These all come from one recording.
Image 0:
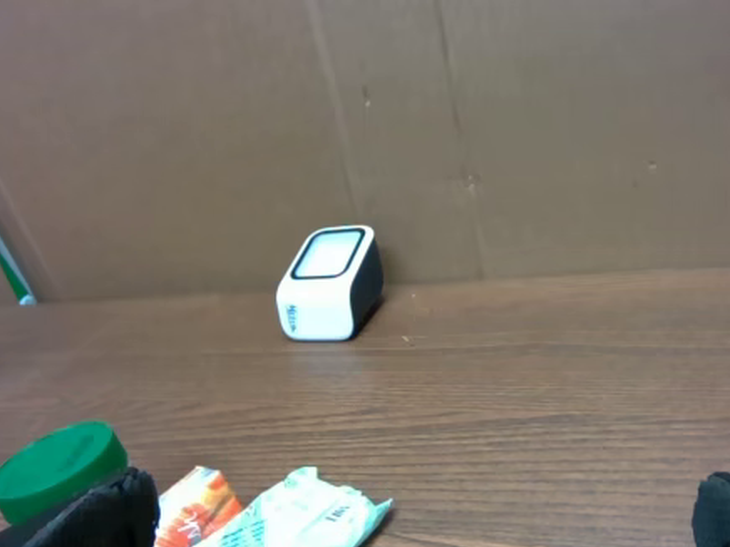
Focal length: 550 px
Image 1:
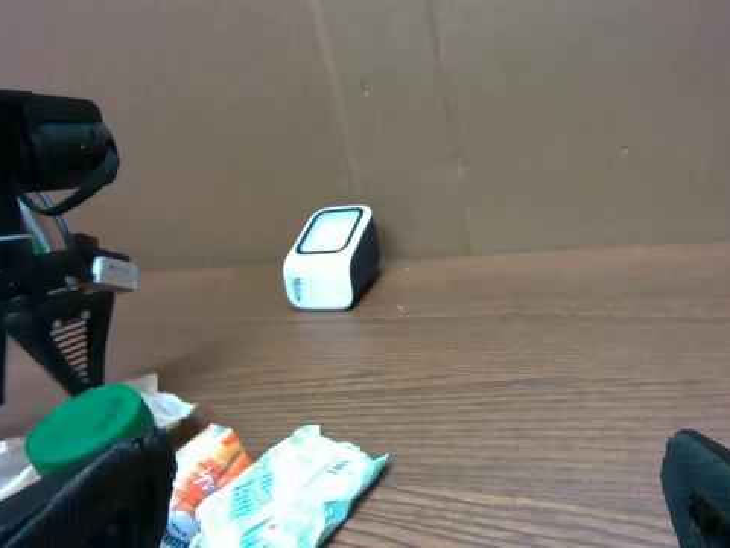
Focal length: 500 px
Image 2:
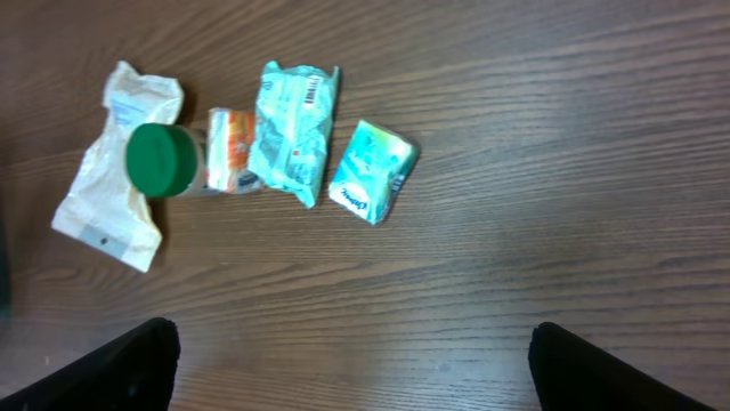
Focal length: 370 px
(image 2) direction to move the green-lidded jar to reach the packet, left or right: right
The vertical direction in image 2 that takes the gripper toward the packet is up.
